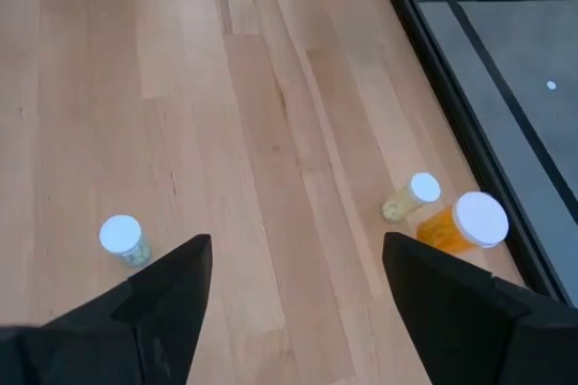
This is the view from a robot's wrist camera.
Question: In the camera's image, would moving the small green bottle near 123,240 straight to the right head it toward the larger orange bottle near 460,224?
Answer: yes

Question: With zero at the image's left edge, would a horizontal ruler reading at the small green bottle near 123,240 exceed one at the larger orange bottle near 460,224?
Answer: no

